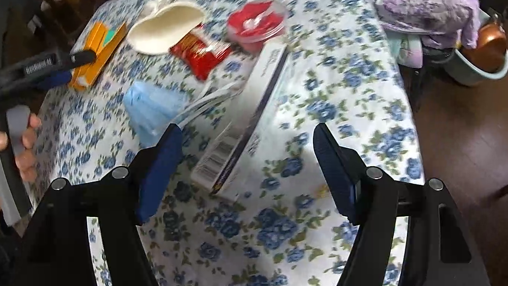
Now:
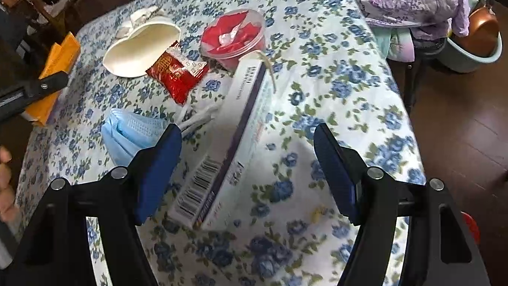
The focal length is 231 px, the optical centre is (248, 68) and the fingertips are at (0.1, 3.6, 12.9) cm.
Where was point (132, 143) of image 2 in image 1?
[154, 111]
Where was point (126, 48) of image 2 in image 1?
[149, 27]
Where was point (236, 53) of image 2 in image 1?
[259, 38]
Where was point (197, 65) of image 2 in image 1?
[220, 46]
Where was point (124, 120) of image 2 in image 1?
[146, 92]
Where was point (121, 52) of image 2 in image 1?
[144, 30]
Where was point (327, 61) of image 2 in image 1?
[341, 53]
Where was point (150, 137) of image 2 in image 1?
[172, 108]
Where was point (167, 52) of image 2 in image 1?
[191, 33]
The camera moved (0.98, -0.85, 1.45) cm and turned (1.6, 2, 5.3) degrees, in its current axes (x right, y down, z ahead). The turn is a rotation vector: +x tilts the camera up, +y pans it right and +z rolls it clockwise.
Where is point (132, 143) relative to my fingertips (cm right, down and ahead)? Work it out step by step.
Match in image 1: (154, 111)
Lens distortion: too large to triangulate
Estimated depth ≈ 14.5 cm
Right of the camera ≈ -8.4 cm
Down from the camera ≈ 5.4 cm
Offset = (right, down, depth) - fingertips = (-8.4, 5.4, 14.5) - (0.1, 3.6, 12.9) = (-8.5, 1.8, 1.6) cm
If I closed now, would that point be between the fingertips? no
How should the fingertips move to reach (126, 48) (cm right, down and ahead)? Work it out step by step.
Match in image 1: (149, 27)
Lens distortion: too large to triangulate
Estimated depth ≈ 20.8 cm
Right of the camera ≈ -12.3 cm
Down from the camera ≈ -2.0 cm
Offset = (right, down, depth) - fingertips = (-12.3, -2.0, 20.8) - (0.1, 3.6, 12.9) = (-12.4, -5.6, 7.9) cm
If I closed now, would that point be between the fingertips? no
